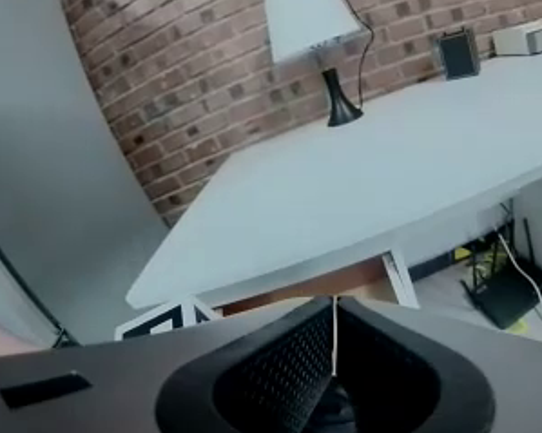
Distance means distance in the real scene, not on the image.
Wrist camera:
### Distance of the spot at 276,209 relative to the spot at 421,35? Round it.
69 centimeters

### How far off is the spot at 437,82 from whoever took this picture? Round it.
59 centimeters

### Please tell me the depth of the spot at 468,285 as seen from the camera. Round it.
83 centimeters

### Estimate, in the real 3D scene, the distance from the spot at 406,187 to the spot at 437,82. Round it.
54 centimeters

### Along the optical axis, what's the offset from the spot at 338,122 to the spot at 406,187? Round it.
-33 centimeters

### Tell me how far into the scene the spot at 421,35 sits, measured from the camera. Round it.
60 centimeters

